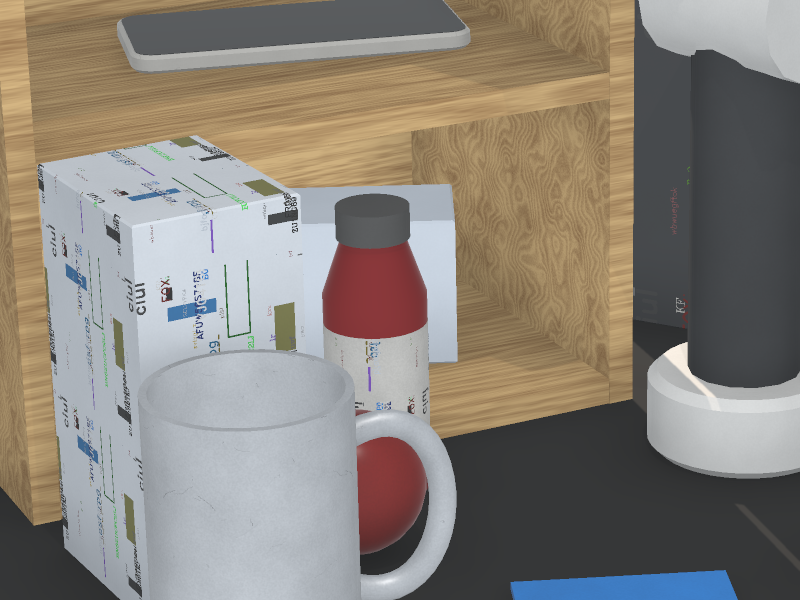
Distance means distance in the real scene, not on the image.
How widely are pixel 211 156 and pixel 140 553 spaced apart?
0.496 ft

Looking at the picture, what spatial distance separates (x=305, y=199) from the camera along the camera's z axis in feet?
4.198

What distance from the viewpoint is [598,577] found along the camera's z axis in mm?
1085

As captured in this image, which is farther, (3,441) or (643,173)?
(643,173)

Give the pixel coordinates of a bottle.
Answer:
[378, 306]

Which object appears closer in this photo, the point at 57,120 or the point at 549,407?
the point at 57,120

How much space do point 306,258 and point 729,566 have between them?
0.846 feet

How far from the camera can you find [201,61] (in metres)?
1.216

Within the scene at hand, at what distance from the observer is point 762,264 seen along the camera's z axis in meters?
1.156

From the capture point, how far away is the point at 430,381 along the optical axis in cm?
125.2

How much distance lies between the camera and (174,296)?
1017 mm

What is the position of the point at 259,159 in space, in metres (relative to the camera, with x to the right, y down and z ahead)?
(-0.067, -0.067, 1.365)

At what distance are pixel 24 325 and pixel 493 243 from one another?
28.9 cm

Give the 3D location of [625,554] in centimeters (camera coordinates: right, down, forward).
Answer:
(8.8, 9.9, 111.1)

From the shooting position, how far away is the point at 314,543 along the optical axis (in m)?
0.981

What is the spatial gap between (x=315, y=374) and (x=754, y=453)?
23.2cm

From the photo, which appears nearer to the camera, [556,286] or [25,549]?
[25,549]

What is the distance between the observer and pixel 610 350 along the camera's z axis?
1.245 metres
